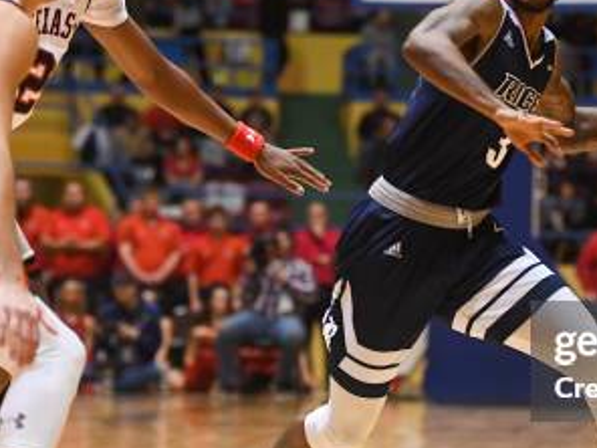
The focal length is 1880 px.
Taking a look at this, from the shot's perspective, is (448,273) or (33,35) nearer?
(33,35)

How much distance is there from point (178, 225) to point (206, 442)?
18.1 ft

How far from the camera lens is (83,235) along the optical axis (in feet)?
56.6

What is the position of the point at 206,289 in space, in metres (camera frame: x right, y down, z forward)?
(-0.84, 0.60, 17.26)

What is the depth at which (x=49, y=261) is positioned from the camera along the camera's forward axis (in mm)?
17180

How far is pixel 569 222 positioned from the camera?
61.0 ft

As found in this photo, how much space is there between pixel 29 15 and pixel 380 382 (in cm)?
204

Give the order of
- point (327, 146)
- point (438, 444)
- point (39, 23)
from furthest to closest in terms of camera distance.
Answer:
point (327, 146), point (438, 444), point (39, 23)

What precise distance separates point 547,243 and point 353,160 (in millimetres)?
3796

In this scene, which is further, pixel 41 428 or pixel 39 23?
pixel 39 23

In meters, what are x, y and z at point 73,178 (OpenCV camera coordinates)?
(-2.41, -0.49, 20.37)

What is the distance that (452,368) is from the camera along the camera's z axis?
16.3m

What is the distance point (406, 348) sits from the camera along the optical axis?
6591mm

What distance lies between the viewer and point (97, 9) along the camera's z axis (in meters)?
6.33

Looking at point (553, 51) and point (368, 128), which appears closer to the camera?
point (553, 51)

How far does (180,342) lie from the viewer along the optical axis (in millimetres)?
17198

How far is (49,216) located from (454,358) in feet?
13.1

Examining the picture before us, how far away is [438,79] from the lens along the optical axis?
5991mm

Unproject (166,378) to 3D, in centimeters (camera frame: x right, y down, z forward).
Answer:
(-120, 140, 1724)

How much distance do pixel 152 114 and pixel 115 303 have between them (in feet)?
13.9

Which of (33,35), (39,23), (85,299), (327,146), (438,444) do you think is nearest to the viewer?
(33,35)

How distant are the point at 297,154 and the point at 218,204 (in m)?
11.3

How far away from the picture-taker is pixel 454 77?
19.5 feet
